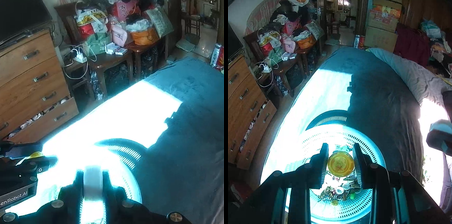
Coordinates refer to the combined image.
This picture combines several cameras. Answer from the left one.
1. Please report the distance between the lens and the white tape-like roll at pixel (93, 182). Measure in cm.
~9.8 cm
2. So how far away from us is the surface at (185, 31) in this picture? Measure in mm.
~2850 mm
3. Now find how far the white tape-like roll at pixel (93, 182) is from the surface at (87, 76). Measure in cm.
~132.6 cm
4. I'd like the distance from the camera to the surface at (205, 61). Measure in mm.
~2043 mm
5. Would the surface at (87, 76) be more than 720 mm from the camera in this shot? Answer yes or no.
yes
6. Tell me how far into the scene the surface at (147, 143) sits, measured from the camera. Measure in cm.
~58.5 cm
